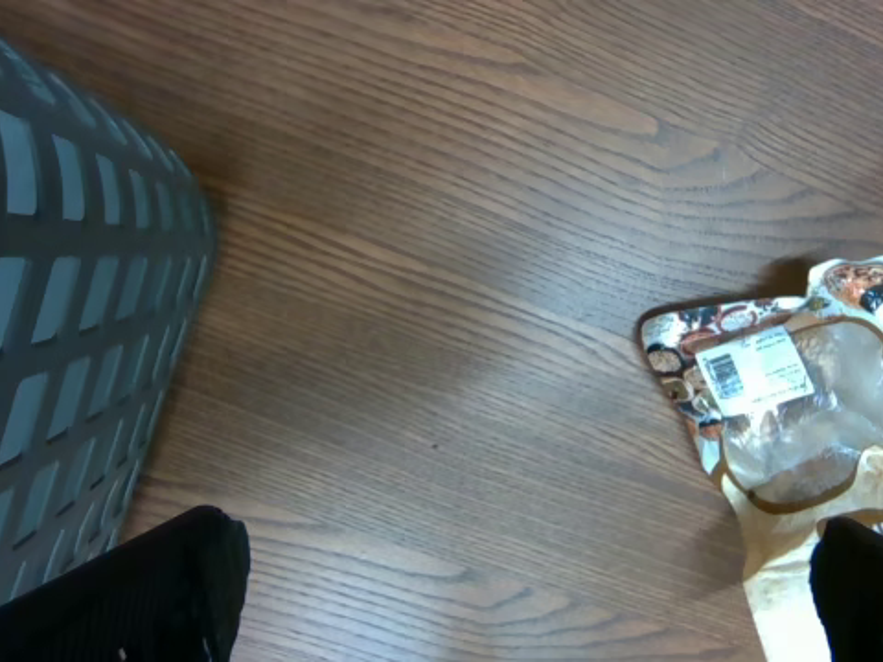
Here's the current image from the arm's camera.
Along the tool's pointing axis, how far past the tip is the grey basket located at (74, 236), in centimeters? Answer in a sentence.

For the fingertips to be even with the grey basket located at (74, 236), the arm must advance 9 cm.

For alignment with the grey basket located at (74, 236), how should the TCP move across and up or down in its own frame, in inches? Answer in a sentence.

The alignment correction needed for the grey basket located at (74, 236) in the tool frame is 5 in left and 1 in up.

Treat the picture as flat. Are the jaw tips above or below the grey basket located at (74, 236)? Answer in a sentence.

The jaw tips appear below the grey basket located at (74, 236) in the picture.

